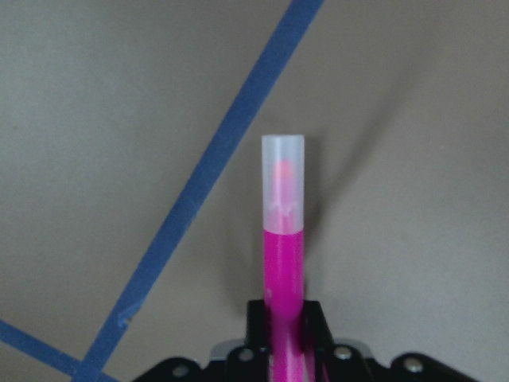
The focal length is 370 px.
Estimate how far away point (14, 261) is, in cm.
16.1
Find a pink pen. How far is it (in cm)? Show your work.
Pixel: (281, 150)
Edge pixels: (264, 258), (302, 258)
Size in pixels = 302 − 264 = 38 px
Real size ≈ 1.5 cm
Depth = focal length × real size ÷ size in pixels = 370 × 1.5 ÷ 38 = 14.6 cm
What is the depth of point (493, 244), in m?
0.150
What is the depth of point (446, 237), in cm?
15.1
